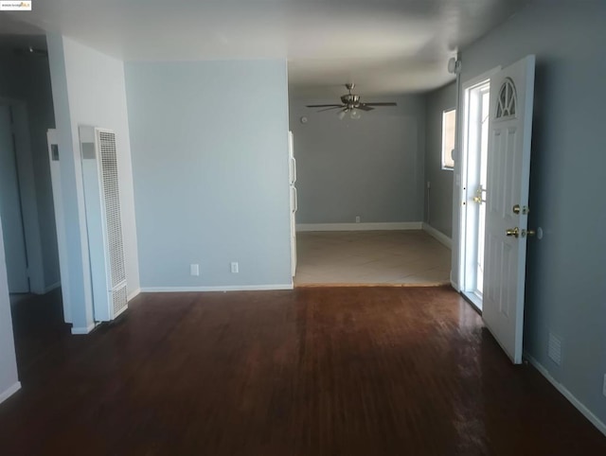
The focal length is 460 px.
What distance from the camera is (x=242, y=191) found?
489 cm

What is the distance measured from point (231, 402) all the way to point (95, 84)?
3.04 metres

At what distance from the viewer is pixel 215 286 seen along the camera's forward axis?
5055mm

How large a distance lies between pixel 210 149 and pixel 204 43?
3.82 ft

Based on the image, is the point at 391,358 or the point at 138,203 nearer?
the point at 391,358

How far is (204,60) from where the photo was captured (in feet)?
15.3

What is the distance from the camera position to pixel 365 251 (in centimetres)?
692

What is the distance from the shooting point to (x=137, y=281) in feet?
16.5

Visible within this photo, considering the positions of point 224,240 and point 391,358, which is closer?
point 391,358

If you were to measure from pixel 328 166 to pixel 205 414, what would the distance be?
6482mm

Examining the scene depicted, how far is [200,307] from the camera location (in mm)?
4523

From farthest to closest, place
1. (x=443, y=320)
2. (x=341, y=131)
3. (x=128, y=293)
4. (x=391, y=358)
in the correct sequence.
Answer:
1. (x=341, y=131)
2. (x=128, y=293)
3. (x=443, y=320)
4. (x=391, y=358)

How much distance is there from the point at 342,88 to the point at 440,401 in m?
5.39

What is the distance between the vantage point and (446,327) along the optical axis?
384 cm

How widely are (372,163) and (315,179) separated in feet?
3.58

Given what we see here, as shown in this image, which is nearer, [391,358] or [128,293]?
[391,358]

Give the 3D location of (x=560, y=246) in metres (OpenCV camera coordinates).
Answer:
(1.53, 0.11, 2.77)

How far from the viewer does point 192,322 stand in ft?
13.6

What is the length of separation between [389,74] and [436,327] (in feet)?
11.1

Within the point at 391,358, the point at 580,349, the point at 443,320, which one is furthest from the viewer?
the point at 443,320

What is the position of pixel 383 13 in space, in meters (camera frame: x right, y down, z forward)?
(0.55, -1.46, 3.16)

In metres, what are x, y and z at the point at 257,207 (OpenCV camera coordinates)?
(-0.49, -0.22, 4.91)

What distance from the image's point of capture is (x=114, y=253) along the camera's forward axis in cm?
413
